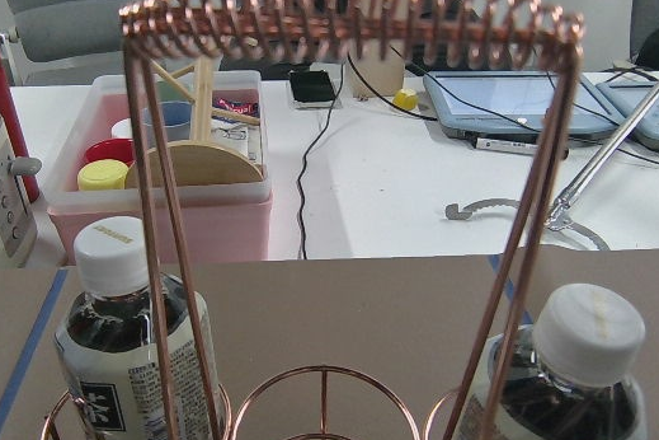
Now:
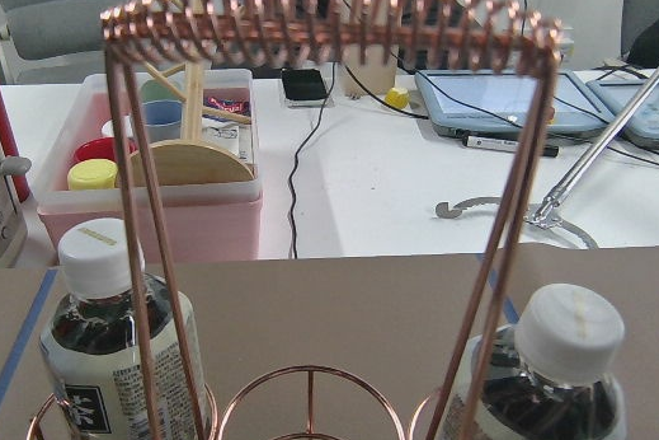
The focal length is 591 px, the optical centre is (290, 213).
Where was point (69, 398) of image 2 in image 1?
[84, 396]
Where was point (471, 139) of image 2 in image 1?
[480, 140]
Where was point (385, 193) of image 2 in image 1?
[394, 195]
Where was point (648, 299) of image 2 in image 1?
out of view
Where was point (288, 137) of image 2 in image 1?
[297, 139]
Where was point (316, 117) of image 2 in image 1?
[324, 119]
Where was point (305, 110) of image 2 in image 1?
[313, 111]
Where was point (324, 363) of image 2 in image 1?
[337, 363]
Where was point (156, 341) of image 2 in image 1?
[172, 339]
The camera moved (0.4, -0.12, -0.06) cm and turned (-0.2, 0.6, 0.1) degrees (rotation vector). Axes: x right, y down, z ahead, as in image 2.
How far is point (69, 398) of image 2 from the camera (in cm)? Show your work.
Same point in image 1: (84, 396)
Lens distortion: small
Without the rotation = (84, 396) rotated by (0.2, -0.6, -0.1) degrees = (78, 395)
Parallax in x = 78 - 69 = 9 px, too small to triangulate
Estimated depth ≈ 23.7 cm
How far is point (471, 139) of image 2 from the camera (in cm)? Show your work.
Same point in image 1: (480, 140)
Lens distortion: small
Without the rotation = (480, 140) rotated by (0.2, -0.6, -0.1) degrees = (473, 138)
Parallax in x = 473 - 471 = 2 px, too small to triangulate
Estimated depth ≈ 93.7 cm
